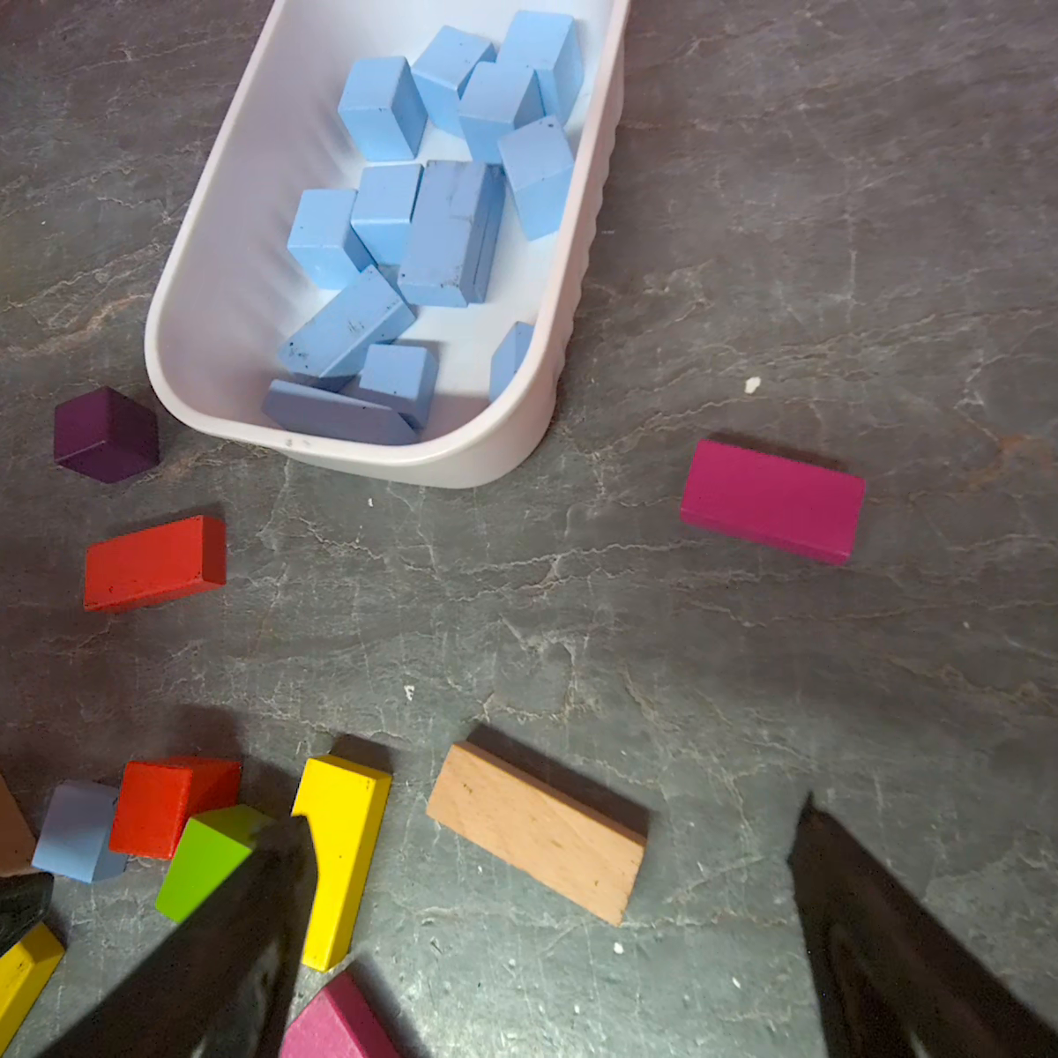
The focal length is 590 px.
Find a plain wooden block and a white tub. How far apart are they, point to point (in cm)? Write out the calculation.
Plain wooden block: pixel (539, 828), depth ≈ 20.3 cm
White tub: pixel (352, 458), depth ≈ 19.7 cm
Difference in the image plane ≈ 13.3 cm
Depth difference = 20.3 − 19.7 = 0.6 cm
Total distance = √(difference in the image plane² + depth difference²) = √(13.3² + 0.6²) = 13.3 cm
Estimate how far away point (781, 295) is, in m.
0.25
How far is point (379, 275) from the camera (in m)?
0.28
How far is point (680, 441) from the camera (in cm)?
24.5
